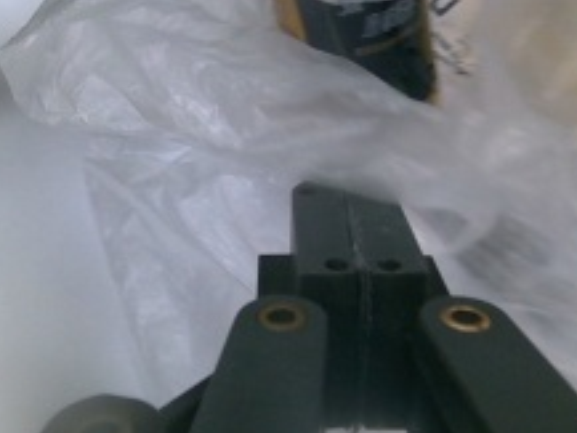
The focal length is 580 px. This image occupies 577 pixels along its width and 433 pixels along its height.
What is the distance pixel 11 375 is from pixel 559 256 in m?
0.186

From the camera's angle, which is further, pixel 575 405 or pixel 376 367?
pixel 376 367

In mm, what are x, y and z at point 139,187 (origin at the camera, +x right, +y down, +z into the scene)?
(-62, -12, 239)

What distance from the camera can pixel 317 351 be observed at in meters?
0.065

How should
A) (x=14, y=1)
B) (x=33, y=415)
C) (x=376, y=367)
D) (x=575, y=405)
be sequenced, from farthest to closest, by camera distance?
1. (x=14, y=1)
2. (x=33, y=415)
3. (x=376, y=367)
4. (x=575, y=405)

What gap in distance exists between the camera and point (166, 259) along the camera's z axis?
0.707 feet

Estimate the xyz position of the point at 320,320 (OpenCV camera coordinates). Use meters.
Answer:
(0.004, 0.013, 0.071)

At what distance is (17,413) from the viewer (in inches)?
7.50

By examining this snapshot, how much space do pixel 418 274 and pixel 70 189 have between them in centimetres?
20.7

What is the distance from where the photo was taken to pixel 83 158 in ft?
0.864

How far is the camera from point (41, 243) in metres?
0.236

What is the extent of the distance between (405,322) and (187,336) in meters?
0.130

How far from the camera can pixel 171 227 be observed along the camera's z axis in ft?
0.728

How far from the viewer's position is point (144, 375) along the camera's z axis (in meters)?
0.191

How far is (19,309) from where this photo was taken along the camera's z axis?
0.713 ft

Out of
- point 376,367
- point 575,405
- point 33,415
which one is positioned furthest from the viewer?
point 33,415

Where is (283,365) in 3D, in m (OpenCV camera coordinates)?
(-0.001, 0.016, 0.064)

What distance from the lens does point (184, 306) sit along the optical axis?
204mm

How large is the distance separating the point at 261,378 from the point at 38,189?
0.737 ft

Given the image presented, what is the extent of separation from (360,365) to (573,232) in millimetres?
132

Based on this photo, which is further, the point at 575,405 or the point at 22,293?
the point at 22,293

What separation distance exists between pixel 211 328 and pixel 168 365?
1.8 cm
